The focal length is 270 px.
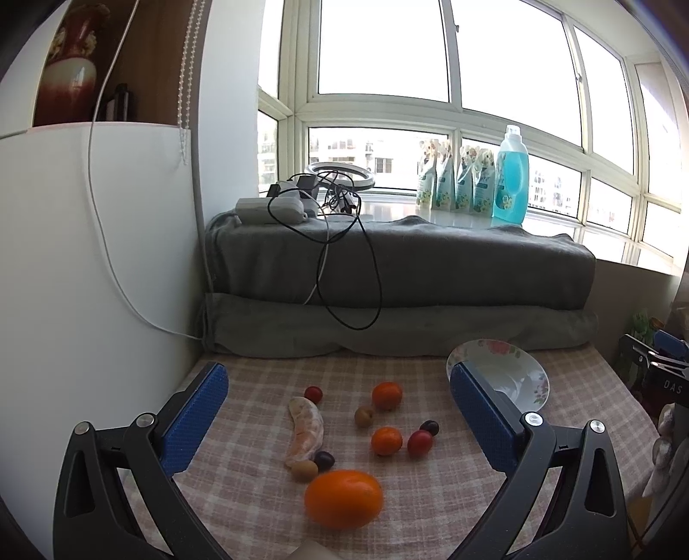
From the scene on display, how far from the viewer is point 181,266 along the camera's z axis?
0.39 m

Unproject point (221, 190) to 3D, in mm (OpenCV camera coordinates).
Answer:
(-242, -198, 480)

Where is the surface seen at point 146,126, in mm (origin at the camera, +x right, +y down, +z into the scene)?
(-269, -222, 244)

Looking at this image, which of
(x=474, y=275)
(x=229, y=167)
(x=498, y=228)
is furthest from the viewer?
(x=229, y=167)

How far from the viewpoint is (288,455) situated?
258mm

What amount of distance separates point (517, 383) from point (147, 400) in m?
0.57

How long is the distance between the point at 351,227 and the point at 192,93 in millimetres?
376

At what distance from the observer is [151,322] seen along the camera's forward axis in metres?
0.31

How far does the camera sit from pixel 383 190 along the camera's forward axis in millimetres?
1092

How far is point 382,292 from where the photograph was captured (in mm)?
405

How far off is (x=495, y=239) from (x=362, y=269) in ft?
0.80

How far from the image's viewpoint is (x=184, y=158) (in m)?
0.35

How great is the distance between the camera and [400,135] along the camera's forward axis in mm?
1015

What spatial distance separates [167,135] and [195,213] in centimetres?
15.6

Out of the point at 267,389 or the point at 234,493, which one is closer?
the point at 234,493

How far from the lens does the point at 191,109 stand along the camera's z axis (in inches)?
12.82

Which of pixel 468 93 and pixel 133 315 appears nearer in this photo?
pixel 133 315

